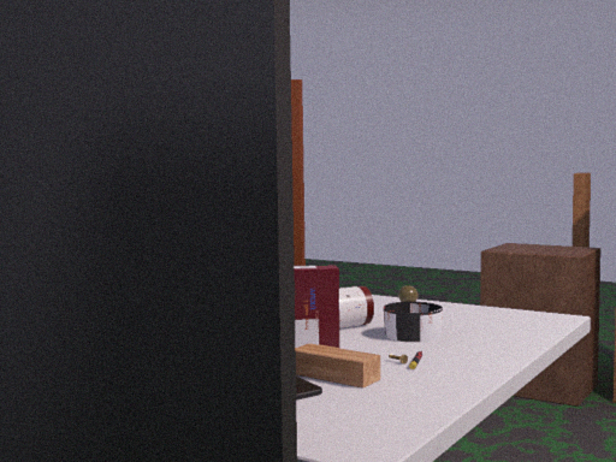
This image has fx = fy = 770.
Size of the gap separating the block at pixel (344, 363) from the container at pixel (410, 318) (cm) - 20.1 cm
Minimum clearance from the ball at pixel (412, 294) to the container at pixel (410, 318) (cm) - 19.5 cm
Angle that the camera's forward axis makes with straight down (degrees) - 84 degrees
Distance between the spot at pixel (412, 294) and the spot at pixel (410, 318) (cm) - 29.6 cm
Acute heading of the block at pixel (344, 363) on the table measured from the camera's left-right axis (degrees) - 36 degrees
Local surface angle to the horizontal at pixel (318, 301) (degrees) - 90 degrees
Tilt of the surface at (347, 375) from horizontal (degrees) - 90 degrees
